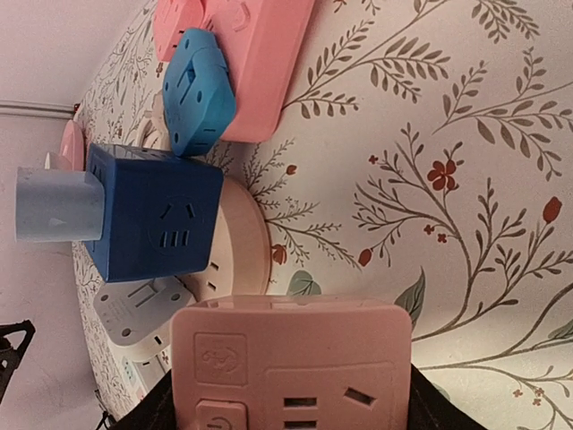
the blue cube located at (162, 196) left or right of hand = left
the pink adaptor located at (263, 362) alignment move from the gripper axis = 0.3 in left / 1.1 in up
